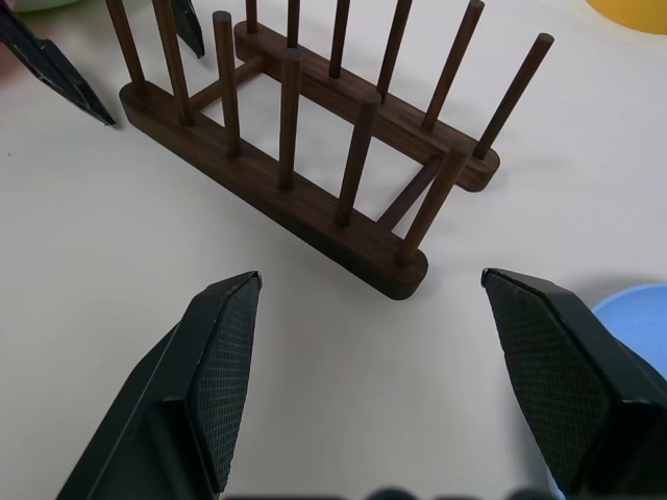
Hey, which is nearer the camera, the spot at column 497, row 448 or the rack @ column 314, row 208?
The spot at column 497, row 448 is closer to the camera.
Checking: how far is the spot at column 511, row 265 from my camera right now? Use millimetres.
Close to 231 mm.
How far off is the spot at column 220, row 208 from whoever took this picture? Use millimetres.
Looks like 228 mm.
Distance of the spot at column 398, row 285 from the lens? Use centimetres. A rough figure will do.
About 20 cm from the camera.
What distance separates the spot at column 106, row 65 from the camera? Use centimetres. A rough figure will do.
27 cm, roughly.
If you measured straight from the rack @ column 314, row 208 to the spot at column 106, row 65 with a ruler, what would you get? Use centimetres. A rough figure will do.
~19 cm
